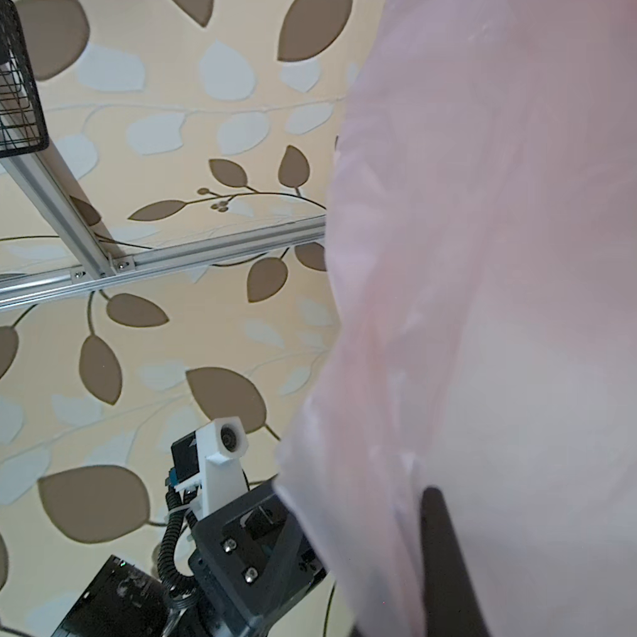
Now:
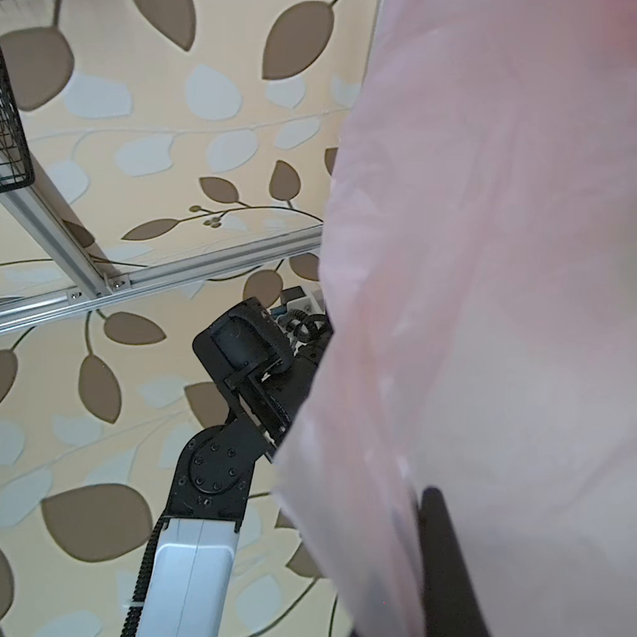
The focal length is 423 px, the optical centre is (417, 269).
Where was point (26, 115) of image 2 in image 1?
[40, 85]
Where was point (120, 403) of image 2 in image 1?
[121, 385]
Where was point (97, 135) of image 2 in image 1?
[109, 109]
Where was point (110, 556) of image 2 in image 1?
[107, 538]
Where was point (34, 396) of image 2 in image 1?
[34, 374]
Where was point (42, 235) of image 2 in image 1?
[48, 209]
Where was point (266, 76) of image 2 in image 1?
[281, 57]
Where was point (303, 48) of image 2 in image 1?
[320, 30]
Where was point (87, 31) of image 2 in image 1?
[104, 0]
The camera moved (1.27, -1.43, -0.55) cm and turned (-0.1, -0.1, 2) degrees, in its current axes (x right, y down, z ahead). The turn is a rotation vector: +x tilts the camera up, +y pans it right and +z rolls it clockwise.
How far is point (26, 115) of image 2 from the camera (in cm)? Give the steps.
Same point in image 1: (40, 85)
Lens distortion: small, but non-square pixels can throw off triangulation
Depth by eye ≈ 43.7 cm
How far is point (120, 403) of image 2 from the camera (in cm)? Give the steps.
Same point in image 1: (121, 385)
Lens distortion: small, but non-square pixels can throw off triangulation
Depth by eye ≈ 68.7 cm
